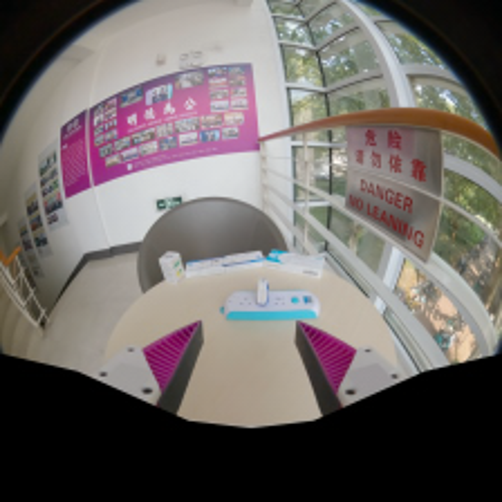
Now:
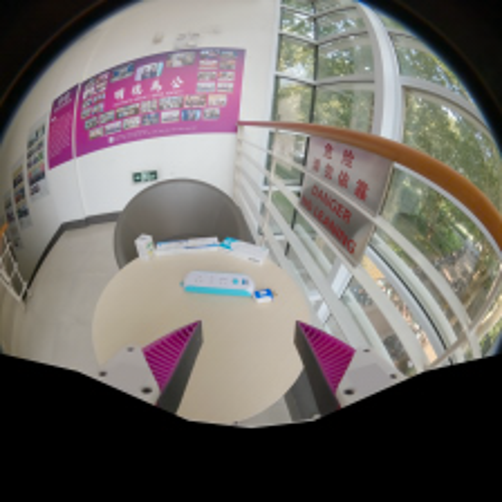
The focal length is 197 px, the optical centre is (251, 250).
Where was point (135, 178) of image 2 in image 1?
[159, 205]
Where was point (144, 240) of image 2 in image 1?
[170, 258]
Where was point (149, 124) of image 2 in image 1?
[167, 148]
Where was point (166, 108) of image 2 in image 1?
[183, 131]
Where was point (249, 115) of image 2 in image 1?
[269, 129]
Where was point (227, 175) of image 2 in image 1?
[256, 195]
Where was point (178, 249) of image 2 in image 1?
[213, 268]
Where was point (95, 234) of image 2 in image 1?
[121, 264]
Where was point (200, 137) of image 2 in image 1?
[222, 158]
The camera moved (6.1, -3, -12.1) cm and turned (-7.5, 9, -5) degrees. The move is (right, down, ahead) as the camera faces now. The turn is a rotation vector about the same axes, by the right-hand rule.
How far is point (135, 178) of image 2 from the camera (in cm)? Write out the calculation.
In image 1: (159, 205)
Lens distortion: too large to triangulate
Estimated depth ≈ 199.2 cm
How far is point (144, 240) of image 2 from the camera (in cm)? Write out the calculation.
In image 1: (170, 258)
Lens distortion: too large to triangulate
Estimated depth ≈ 56.1 cm
